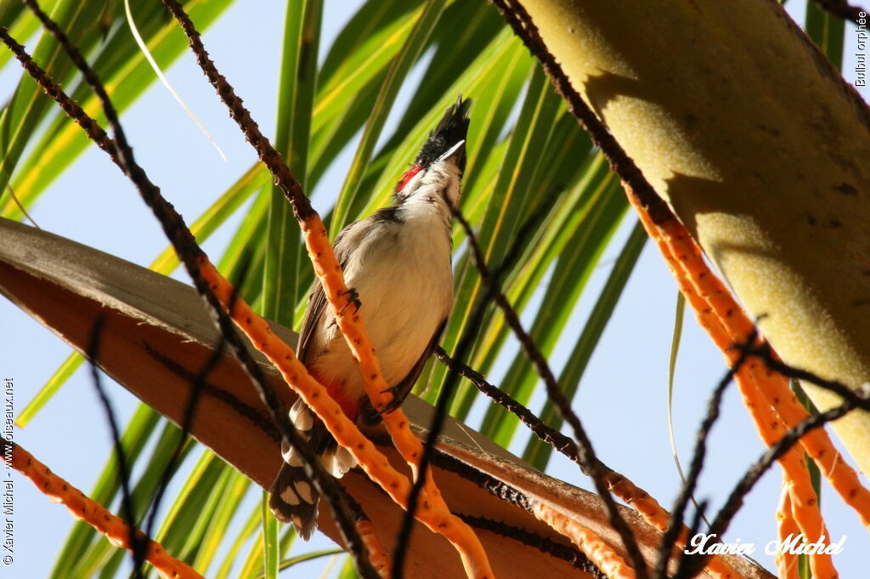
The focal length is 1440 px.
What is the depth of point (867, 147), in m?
0.293
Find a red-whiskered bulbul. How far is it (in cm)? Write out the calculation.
Position in the image: (391, 304)
Edges: (286, 520), (467, 103)
Size in the image = sqrt((467 - 286)**2 + (520 - 103)**2) = 455 px
Actual size ~ 17.0 cm
Depth = focal length * actual size / size in the image = 1440 * 17.0 / 455 = 53.8 cm
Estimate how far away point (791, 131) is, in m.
0.292
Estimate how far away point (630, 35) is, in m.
0.297
